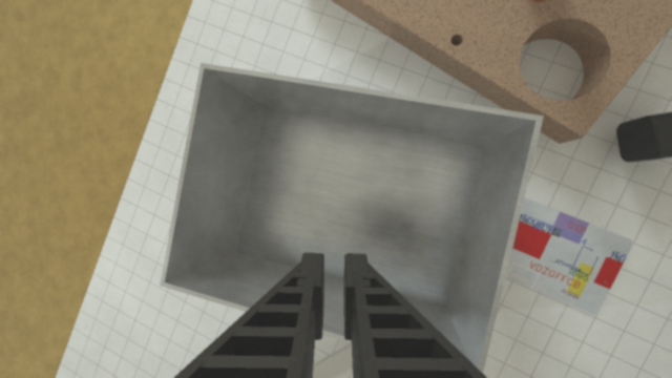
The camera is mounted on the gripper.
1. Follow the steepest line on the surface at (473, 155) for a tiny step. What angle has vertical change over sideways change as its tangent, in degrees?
~0 degrees
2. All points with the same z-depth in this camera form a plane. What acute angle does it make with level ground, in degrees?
~10 degrees
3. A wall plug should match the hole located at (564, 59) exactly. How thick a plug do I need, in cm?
~5 centimeters
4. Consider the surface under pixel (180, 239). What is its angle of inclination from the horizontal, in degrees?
~90 degrees
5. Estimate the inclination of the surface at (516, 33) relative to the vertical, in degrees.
~90 degrees
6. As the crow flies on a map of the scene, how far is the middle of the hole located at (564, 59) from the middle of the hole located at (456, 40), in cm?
~6 centimeters
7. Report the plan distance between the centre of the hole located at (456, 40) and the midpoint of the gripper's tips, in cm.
~14 centimeters
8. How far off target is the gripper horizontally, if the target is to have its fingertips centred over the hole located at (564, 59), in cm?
~16 centimeters
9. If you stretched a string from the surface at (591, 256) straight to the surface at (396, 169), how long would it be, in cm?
~14 centimeters
